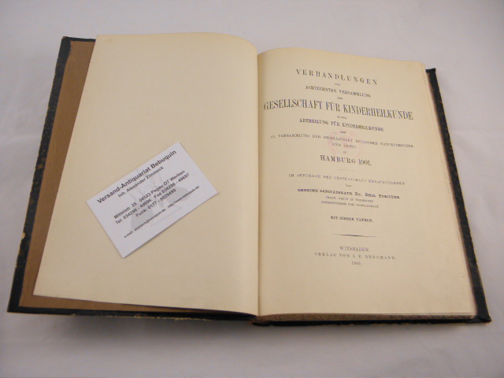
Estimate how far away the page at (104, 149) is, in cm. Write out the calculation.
Edges: (145, 35), (145, 305)
True span: about 21.8 cm
Span in the image = 305 - 35 = 270 px
Focal length: about 490 px
Depth = focal length * true span / span in the image = 490 * 21.8 / 270 = 39.6 cm
